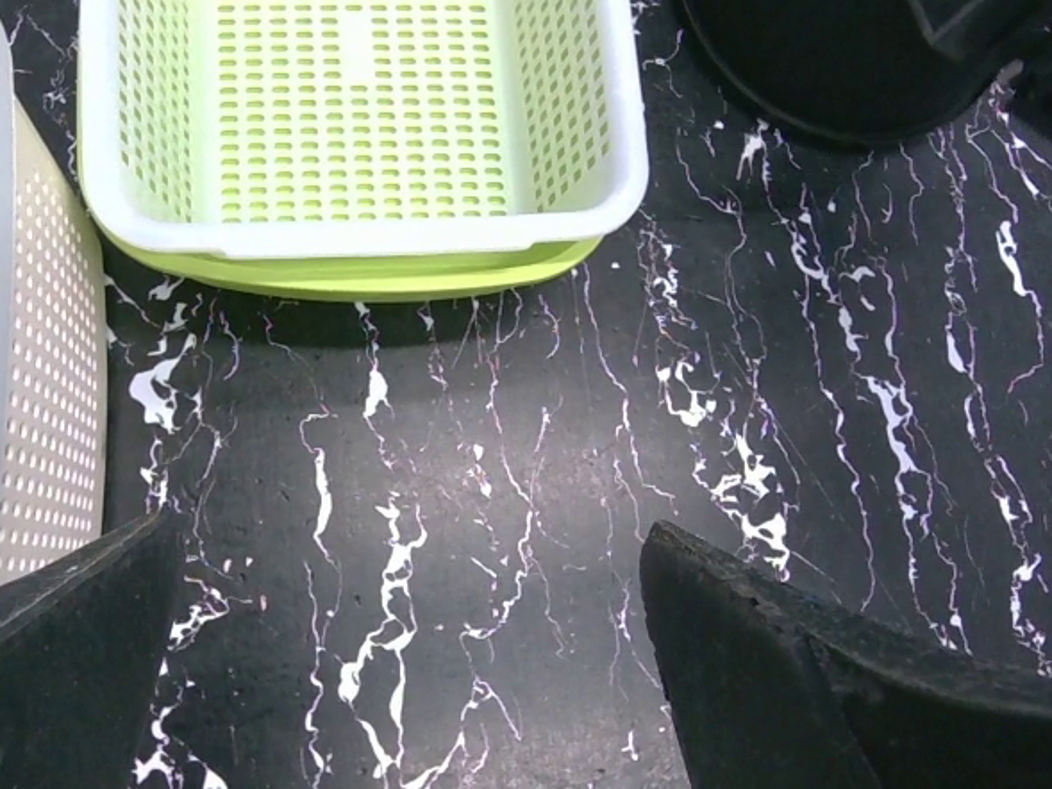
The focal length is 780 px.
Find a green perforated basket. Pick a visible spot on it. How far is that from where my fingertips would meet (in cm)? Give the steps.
Where the fingertips would meet: pixel (407, 533), depth ≈ 14.9 cm
Green perforated basket: pixel (363, 125), depth ≈ 46.7 cm
Ahead = object depth - fingertip depth = 46.7 - 14.9 = 31.8 cm
Right of the fingertips ≈ -3.1 cm
Down from the fingertips ≈ -20.7 cm
Straight-line distance = √(ahead² + right² + down²) = √(31.8² + (-3.1)² + (-20.7)²) = 38.1 cm
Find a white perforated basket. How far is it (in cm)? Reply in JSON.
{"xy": [33, 411], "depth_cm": 31.0}
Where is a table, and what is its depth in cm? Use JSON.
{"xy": [408, 536], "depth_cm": 43.7}
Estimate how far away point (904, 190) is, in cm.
50.6
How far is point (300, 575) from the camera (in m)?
0.427
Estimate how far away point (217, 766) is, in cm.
40.6
